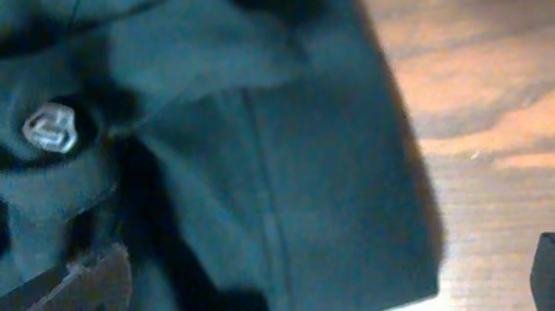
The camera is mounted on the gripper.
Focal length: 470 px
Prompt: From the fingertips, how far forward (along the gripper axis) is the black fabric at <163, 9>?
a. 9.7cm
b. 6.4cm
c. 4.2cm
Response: a

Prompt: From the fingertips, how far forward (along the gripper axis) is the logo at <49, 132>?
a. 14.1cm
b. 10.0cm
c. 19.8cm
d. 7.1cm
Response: d

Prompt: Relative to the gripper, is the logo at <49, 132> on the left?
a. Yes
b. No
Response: a

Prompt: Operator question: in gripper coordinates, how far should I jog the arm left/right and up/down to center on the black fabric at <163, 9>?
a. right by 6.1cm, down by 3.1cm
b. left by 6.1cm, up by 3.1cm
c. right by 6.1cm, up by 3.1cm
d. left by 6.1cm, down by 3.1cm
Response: b

